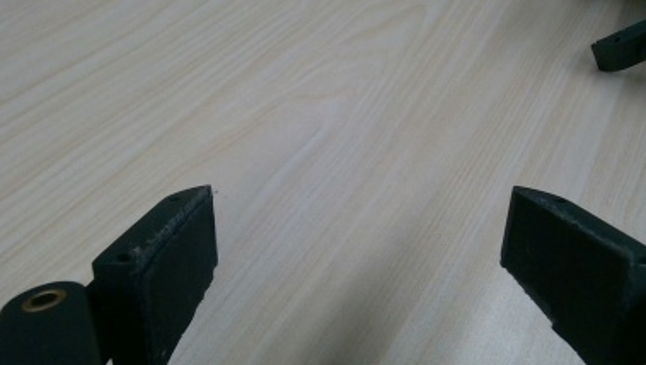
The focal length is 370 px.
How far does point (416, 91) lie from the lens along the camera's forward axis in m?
0.207

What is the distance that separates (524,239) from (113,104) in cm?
19.8

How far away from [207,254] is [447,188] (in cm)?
12.3

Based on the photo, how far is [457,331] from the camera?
5.56 inches

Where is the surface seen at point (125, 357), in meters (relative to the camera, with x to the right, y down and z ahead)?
(-0.036, 0.032, 0.066)

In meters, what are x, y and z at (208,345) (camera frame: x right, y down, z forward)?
(-0.042, 0.060, 0.136)

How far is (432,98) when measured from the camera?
0.205m

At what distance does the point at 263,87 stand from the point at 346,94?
0.046 meters

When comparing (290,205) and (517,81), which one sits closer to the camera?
(290,205)

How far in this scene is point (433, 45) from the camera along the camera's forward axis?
229 mm

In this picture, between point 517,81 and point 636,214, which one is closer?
point 636,214

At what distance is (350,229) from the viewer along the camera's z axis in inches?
6.36

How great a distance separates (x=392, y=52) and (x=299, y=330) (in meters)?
0.167

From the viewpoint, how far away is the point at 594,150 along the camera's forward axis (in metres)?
0.190

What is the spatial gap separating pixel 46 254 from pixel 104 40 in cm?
13.5

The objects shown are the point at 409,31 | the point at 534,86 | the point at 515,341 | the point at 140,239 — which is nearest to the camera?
the point at 140,239

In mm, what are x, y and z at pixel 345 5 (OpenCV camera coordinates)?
(15, -118, 246)

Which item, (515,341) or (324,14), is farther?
(324,14)

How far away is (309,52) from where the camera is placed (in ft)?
0.722

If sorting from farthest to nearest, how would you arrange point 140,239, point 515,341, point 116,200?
point 116,200 → point 515,341 → point 140,239

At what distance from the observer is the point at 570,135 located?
0.195 m

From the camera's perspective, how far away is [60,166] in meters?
0.173

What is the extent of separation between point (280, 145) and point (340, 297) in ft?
0.258
